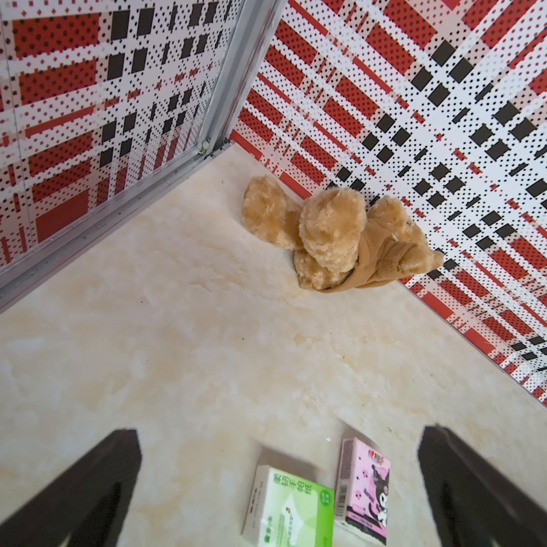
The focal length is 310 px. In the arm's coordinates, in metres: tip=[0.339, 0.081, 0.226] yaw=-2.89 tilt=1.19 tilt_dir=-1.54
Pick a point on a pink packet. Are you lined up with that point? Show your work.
Pink packet: at (364, 492)
Where the gripper would land, going straight down: (144, 493)
Error right in the picture ≈ 0.206 m
Error up in the picture ≈ 0.005 m
Picture right, in the arm's axes = (cos(yaw), sin(yaw)) = (cos(-2.89), sin(-2.89)) = (-0.969, -0.249)
Picture up, in the arm's axes = (-sin(yaw), cos(yaw)) = (0.249, -0.969)
Move = error right · picture right + error up · picture up = 0.206 · (-0.969, -0.249) + 0.005 · (0.249, -0.969) = (-0.198, -0.056) m
New position = tip + move = (0.339, 0.081) + (-0.198, -0.056) = (0.141, 0.025) m
Distance to move = √((-0.198)² + (-0.056)²) = 0.206 m
Lined up (within 0.02 m)? 0.206 ≥ 0.02, so no
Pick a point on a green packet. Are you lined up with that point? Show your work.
Green packet: at (289, 509)
Where the gripper would land, going straight down: (144, 493)
Error right in the picture ≈ 0.118 m
Error up in the picture ≈ -0.009 m
Picture right, in the arm's axes = (cos(yaw), sin(yaw)) = (cos(-2.89), sin(-2.89)) = (-0.969, -0.249)
Picture up, in the arm's axes = (-sin(yaw), cos(yaw)) = (0.249, -0.969)
Move = error right · picture right + error up · picture up = 0.118 · (-0.969, -0.249) + (-0.009) · (0.249, -0.969) = (-0.117, -0.021) m
New position = tip + move = (0.339, 0.081) + (-0.117, -0.021) = (0.222, 0.060) m
Distance to move = √((-0.117)² + (-0.021)²) = 0.119 m
Lined up (within 0.02 m)? 0.119 ≥ 0.02, so no
